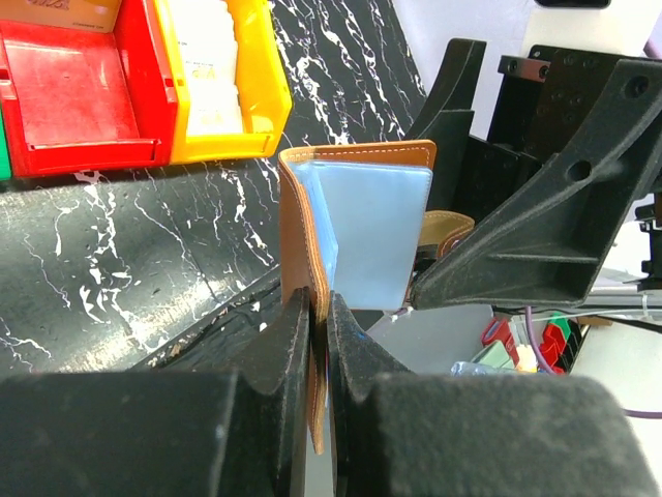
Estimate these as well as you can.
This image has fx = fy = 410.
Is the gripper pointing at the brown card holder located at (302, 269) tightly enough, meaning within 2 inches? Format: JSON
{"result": true}
